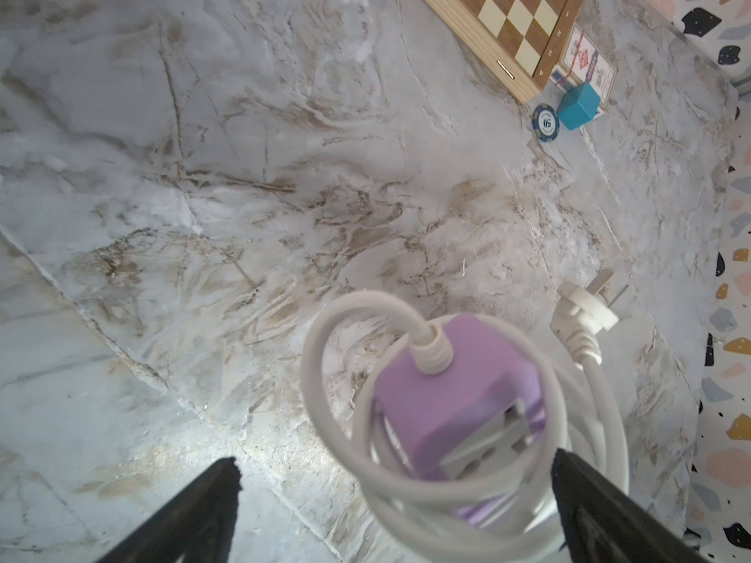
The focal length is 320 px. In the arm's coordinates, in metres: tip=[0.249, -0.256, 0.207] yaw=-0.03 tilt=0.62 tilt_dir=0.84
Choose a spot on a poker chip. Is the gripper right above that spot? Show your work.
Poker chip: pixel (545, 122)
Spot straight below the gripper: (304, 353)
Error right in the image ≈ 0.273 m
Error up in the image ≈ 0.234 m
Image right, in the arm's axes = (cos(yaw), sin(yaw)) = (cos(-0.03), sin(-0.03)) = (1.000, -0.030)
Image up, in the arm's axes = (-sin(yaw), cos(yaw)) = (0.030, 1.000)
Move = error right · image right + error up · image up = 0.273 · (1.000, -0.030) + 0.234 · (0.030, 1.000) = (0.280, 0.226) m
Goal = tip + move = (0.249, -0.256) + (0.280, 0.226) = (0.529, -0.030) m
Length of the move = √(0.280² + 0.226²) = 0.360 m
Lined up (within 0.02 m)? 0.360 ≥ 0.02, so no
